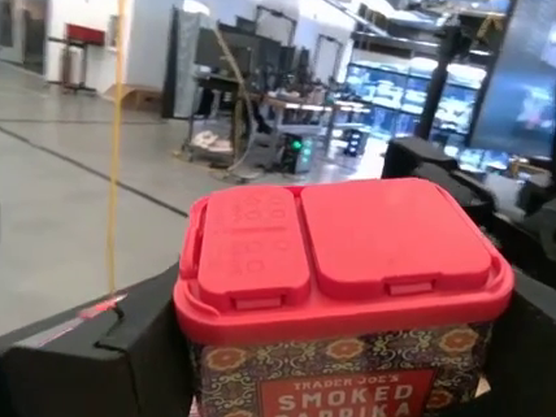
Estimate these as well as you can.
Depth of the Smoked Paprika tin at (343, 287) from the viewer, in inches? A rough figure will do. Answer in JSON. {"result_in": 3}
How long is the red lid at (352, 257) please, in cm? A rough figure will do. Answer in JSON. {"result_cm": 6}
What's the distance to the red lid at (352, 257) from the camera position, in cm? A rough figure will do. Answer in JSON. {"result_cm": 8}
